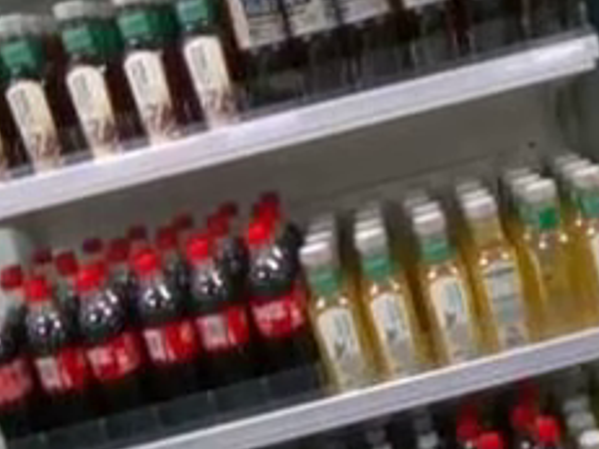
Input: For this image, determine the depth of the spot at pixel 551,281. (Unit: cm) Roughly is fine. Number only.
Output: 106
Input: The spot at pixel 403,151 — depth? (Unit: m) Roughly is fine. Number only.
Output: 1.36
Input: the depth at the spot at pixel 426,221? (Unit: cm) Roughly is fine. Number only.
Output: 106
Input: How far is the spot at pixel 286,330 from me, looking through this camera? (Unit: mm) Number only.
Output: 1085
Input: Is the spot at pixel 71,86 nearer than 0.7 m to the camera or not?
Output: no
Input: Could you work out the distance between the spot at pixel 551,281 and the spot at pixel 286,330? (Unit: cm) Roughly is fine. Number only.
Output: 34
